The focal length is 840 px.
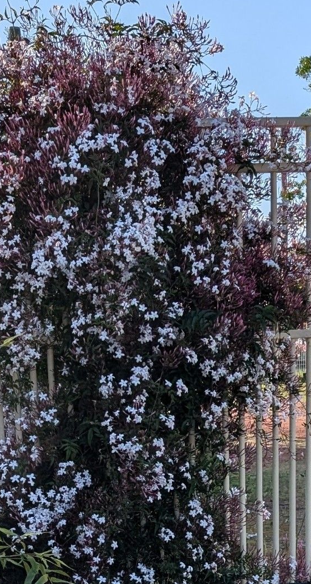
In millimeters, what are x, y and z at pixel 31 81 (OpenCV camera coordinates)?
(-529, -894, 3624)

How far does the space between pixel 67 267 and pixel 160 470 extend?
91cm

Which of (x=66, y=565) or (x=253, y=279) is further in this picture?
(x=253, y=279)

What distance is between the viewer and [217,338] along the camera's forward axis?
351cm

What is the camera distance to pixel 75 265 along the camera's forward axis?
11.0 ft

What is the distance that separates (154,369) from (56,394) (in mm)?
438

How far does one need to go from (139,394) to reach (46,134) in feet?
3.72

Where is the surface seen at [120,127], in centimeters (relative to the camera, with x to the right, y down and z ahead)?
(-15, -69, 358)

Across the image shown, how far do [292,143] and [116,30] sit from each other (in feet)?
3.12

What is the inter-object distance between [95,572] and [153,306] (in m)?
1.13

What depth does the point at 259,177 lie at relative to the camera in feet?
12.9

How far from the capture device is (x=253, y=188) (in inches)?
153

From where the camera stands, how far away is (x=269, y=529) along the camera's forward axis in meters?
6.93

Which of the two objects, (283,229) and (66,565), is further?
(283,229)

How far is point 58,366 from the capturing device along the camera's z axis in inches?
143

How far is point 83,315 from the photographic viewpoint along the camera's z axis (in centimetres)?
345

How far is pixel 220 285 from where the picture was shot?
11.7ft

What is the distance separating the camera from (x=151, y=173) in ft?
11.6

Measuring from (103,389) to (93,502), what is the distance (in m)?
0.50

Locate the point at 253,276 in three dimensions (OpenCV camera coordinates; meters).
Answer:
(0.43, -0.07, 3.73)
